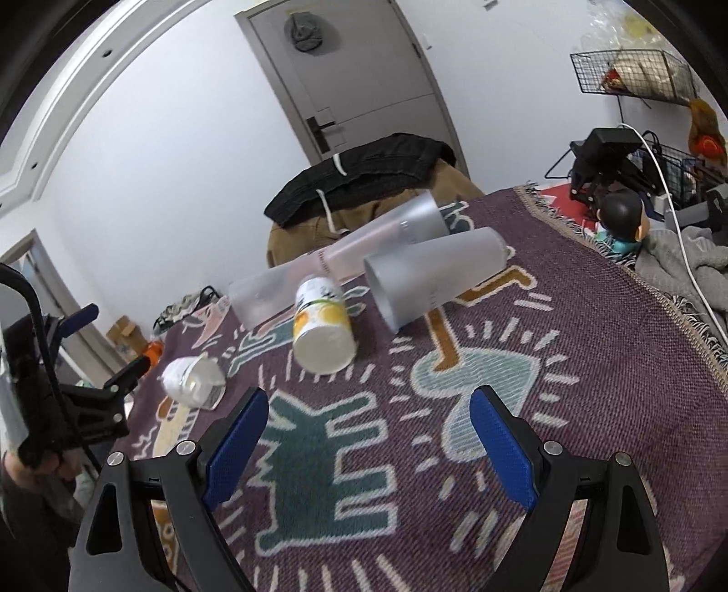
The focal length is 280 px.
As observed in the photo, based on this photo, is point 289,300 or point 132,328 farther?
point 132,328

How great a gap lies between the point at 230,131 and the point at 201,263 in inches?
36.62

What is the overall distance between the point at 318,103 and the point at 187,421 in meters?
1.630

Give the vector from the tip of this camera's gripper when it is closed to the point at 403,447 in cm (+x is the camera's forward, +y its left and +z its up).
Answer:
(7.0, -2.6, -6.8)

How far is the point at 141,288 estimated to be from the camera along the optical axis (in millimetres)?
1737

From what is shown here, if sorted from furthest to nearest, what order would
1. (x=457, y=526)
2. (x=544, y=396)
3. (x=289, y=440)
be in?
(x=289, y=440)
(x=544, y=396)
(x=457, y=526)

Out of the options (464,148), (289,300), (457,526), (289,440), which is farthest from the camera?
(464,148)

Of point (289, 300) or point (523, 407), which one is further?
point (289, 300)

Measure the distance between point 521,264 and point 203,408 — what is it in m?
0.453

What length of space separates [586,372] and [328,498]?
0.229m

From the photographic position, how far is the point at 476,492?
0.148m

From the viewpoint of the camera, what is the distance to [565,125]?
555 millimetres

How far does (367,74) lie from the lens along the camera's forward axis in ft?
3.824

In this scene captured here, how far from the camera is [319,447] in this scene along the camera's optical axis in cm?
22.6

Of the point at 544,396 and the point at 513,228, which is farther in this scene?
the point at 513,228

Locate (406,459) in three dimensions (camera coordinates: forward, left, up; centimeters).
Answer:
(19.0, -2.8, -11.0)

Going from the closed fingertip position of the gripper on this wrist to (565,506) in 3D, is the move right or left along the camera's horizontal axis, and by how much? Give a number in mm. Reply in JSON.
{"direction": "right", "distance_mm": 48}

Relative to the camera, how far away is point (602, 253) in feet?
0.792

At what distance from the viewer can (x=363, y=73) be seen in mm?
1158

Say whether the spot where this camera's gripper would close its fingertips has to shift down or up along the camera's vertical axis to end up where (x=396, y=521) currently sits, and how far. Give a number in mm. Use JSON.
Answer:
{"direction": "down", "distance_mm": 105}

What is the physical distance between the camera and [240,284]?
0.406 metres

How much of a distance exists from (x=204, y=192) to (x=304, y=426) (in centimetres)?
177.8

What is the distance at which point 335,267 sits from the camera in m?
0.427

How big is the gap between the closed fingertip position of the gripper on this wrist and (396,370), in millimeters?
138

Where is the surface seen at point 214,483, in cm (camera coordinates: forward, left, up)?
(6.2, 4.5, -5.0)

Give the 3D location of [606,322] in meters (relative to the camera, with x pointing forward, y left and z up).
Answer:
(0.190, -0.219, -0.008)

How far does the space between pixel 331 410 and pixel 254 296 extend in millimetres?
250
